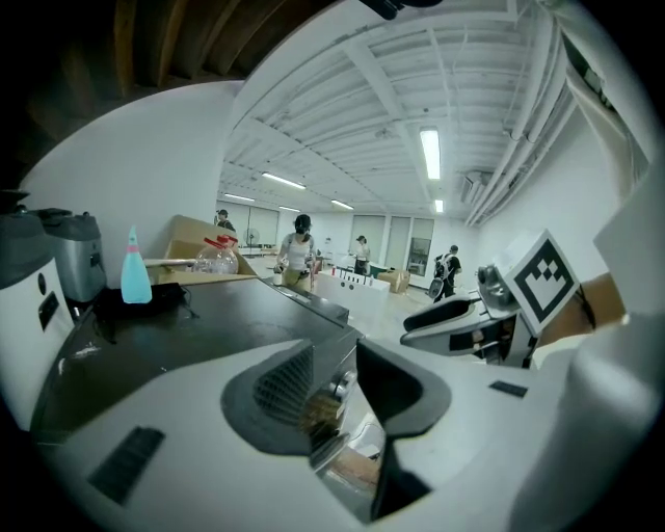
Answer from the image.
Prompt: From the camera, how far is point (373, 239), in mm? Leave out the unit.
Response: 5495

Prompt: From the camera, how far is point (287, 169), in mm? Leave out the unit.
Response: 3396

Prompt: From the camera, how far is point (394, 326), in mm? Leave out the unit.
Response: 2920

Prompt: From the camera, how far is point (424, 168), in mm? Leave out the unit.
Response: 2209

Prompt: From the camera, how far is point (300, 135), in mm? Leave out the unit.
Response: 2041

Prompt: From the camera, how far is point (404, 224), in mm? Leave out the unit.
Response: 5277

